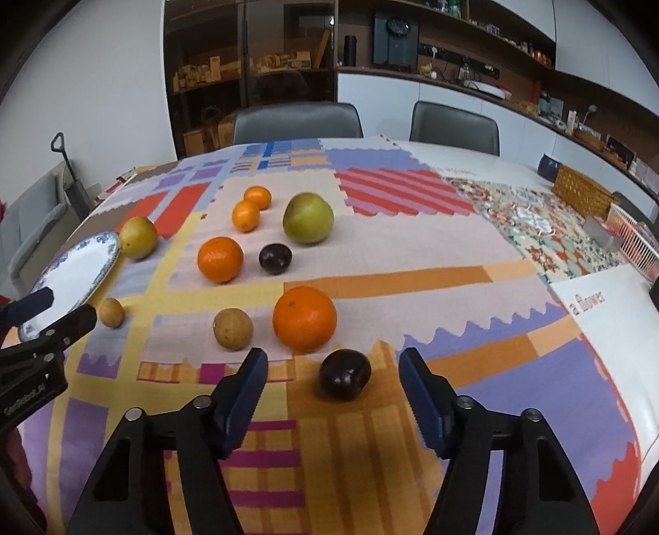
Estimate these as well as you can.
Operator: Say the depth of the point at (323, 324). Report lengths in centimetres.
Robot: 14.5
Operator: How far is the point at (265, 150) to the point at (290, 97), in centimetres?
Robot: 79.1
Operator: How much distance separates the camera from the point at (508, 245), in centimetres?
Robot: 25.3
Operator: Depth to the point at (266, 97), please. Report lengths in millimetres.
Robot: 982
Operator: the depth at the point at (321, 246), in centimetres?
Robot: 24.0
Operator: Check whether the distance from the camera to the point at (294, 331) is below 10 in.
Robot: Yep
